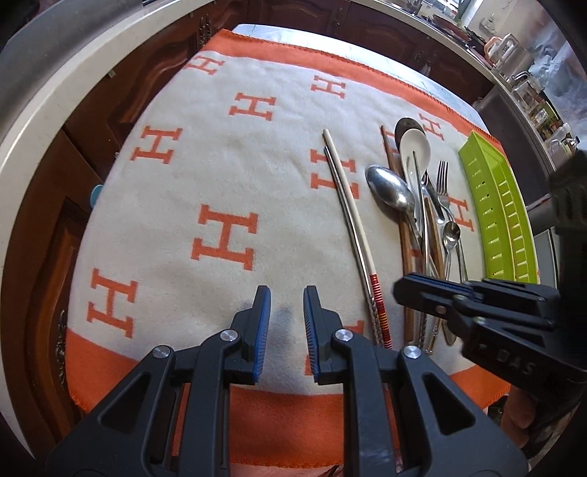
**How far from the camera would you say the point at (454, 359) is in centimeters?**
14.8

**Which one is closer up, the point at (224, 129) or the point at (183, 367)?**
point at (183, 367)

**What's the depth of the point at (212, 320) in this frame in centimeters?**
13.5

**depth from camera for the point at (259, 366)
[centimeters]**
7.0

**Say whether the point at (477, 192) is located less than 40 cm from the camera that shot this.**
yes

